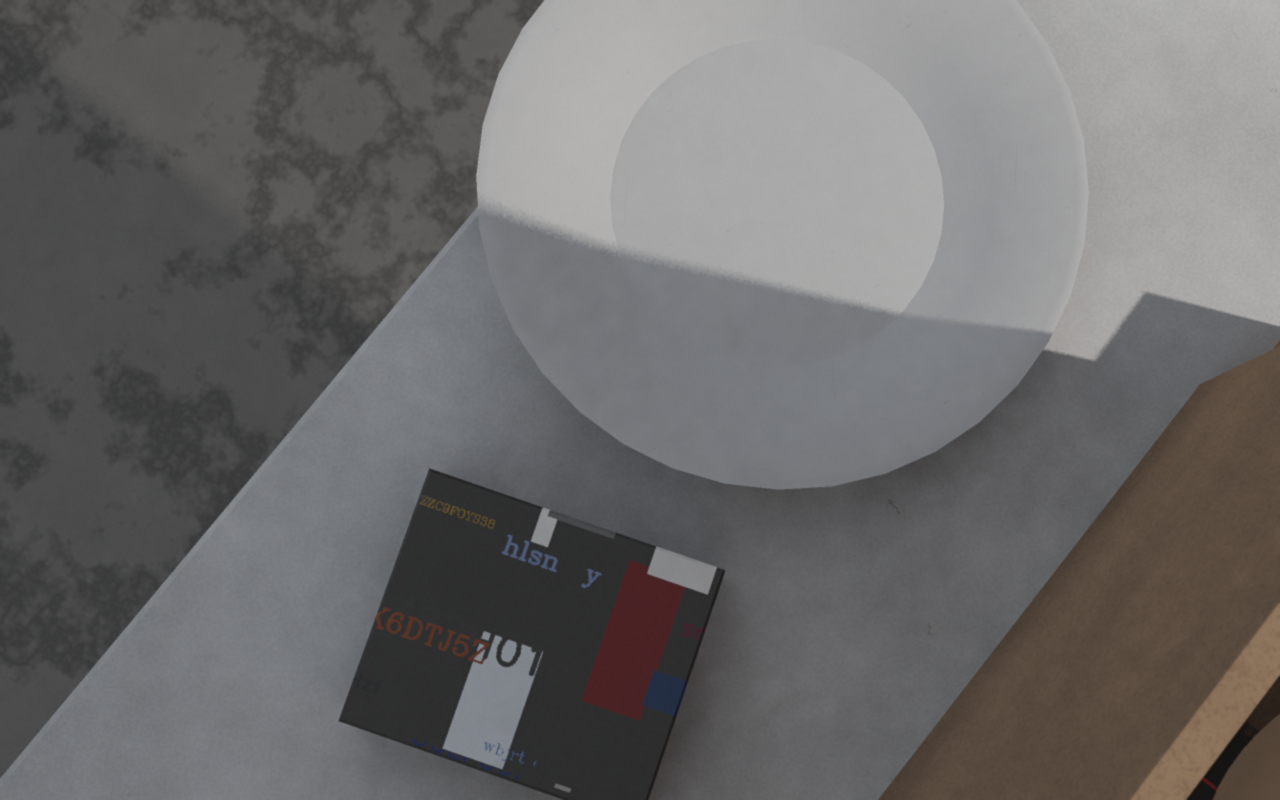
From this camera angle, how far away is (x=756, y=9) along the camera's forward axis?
1.832 ft

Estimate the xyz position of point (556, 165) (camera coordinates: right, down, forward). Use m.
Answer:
(-0.023, -0.066, 0.547)

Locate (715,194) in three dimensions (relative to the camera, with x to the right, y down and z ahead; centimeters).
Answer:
(2.1, -5.8, 55.5)

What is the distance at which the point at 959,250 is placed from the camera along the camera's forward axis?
1.806ft

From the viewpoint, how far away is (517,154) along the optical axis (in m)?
0.540

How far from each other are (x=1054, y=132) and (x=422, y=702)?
233 millimetres

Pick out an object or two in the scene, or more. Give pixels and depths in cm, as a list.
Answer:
- box (532, 644): 51.3 cm

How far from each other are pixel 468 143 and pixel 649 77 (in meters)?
0.783

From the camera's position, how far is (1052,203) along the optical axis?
0.540 metres

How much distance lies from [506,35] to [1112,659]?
0.998 meters

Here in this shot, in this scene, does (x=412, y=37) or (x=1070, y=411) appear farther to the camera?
(x=412, y=37)

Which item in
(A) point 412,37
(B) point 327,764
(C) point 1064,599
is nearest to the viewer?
(C) point 1064,599

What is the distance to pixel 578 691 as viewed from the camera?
51.1cm

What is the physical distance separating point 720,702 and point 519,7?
881 mm

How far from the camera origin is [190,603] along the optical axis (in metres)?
0.541

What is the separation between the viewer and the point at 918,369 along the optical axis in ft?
1.775

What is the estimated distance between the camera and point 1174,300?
55.7 centimetres
